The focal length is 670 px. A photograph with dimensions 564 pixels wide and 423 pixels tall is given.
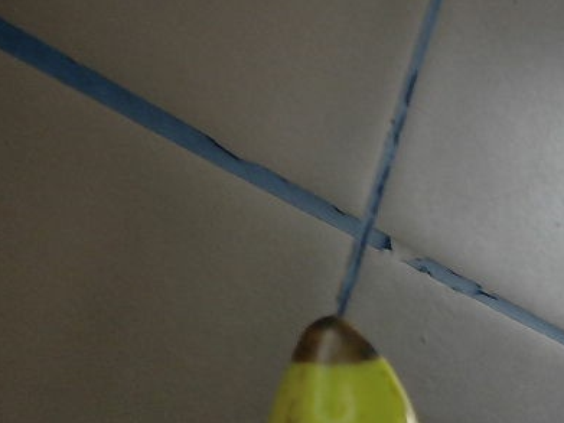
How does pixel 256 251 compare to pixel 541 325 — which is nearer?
pixel 256 251

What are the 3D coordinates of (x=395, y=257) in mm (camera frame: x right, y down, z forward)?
(67, 27, 393)

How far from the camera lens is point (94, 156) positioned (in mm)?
267

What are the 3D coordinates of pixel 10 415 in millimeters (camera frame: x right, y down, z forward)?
(-103, 77, 262)

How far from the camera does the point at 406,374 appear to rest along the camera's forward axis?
414 mm

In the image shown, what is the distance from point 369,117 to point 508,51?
13.9 centimetres

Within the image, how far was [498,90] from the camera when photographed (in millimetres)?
437

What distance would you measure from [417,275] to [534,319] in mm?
150

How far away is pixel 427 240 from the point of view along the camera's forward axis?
410 millimetres

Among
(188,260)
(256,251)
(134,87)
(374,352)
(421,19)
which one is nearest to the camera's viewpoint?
(374,352)

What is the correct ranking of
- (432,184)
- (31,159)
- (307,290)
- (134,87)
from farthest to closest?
(432,184), (307,290), (134,87), (31,159)

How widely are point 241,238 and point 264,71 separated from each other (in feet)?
0.263

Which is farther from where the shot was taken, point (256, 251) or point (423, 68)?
point (423, 68)

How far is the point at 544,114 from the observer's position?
478 millimetres

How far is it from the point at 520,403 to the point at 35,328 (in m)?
0.377

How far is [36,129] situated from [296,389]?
6.42 inches

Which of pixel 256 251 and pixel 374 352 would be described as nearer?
pixel 374 352

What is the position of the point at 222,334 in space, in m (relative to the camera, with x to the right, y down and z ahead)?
(-0.028, 0.057, 0.321)

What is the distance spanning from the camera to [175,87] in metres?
0.285

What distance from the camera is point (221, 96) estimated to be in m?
0.301

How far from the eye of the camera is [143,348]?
0.295 meters

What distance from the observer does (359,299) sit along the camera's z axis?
0.378 metres

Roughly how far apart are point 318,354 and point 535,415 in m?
0.446
